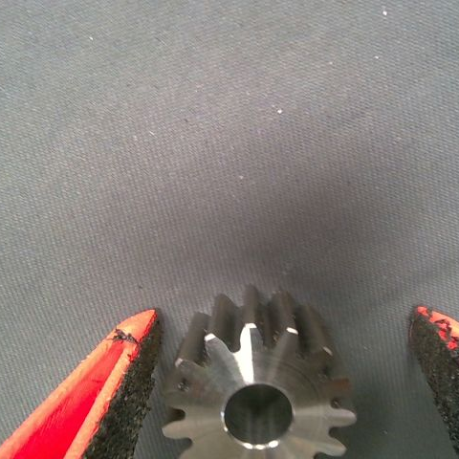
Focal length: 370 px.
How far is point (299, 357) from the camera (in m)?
0.077
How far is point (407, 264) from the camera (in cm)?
9.8
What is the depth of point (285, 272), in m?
0.098
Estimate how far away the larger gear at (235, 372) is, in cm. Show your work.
Real span ≈ 3.6 cm
Endpoints: (171, 372), (340, 372)
Span in the image = 340 − 171 = 169 px
Distance from the camera = focal length × real span / span in the image = 370 × 3.6 / 169 = 7.9 cm
